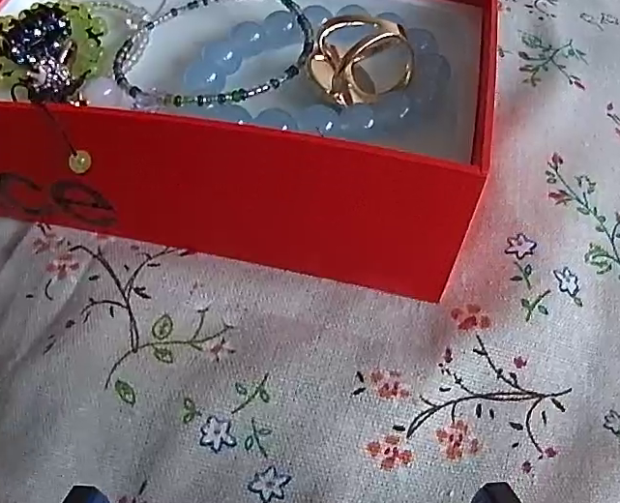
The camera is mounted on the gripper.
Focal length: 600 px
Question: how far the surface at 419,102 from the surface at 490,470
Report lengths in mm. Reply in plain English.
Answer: Measured in 3D, the distance from the surface at 419,102 to the surface at 490,470 is 98 mm.

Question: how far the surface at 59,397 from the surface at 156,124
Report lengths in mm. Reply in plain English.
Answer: Measured in 3D, the distance from the surface at 59,397 to the surface at 156,124 is 76 mm.

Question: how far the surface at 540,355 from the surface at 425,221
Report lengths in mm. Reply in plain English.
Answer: Measured in 3D, the distance from the surface at 540,355 to the surface at 425,221 is 54 mm.

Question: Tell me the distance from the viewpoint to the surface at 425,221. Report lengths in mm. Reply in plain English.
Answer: The surface at 425,221 lies at roughly 140 mm from the camera.

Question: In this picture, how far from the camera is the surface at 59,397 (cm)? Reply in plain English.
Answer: The z-distance from the camera to the surface at 59,397 is 14.7 cm.

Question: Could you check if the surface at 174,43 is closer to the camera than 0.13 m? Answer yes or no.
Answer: no

